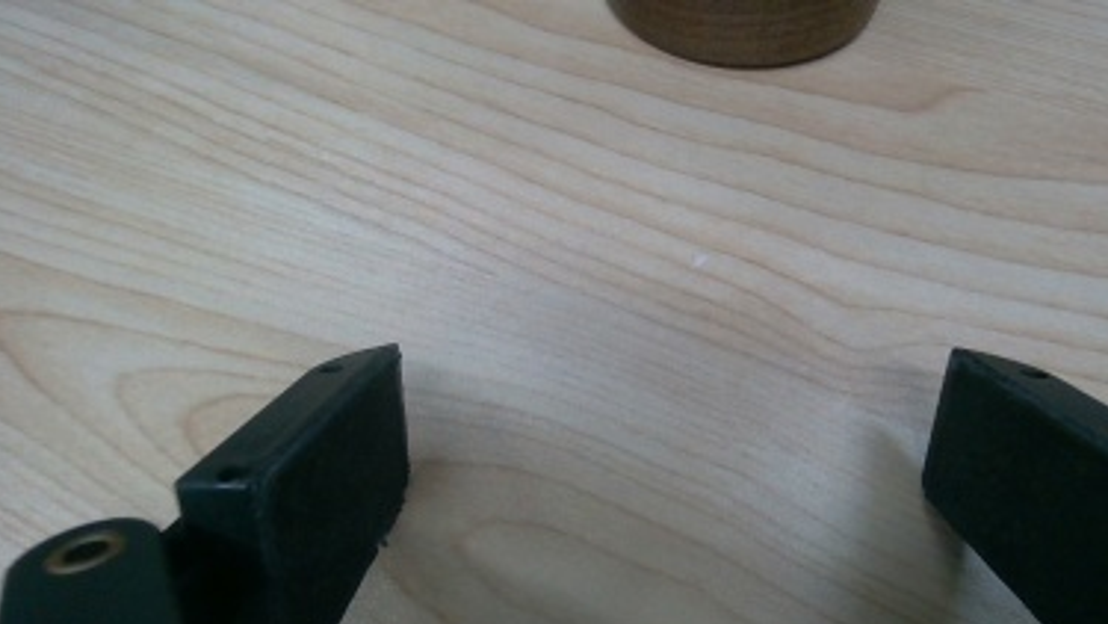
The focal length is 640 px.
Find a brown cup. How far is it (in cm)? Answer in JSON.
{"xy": [725, 34], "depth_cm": 13.6}
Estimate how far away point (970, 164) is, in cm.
12.9
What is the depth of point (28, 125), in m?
0.136
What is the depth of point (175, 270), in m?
0.118
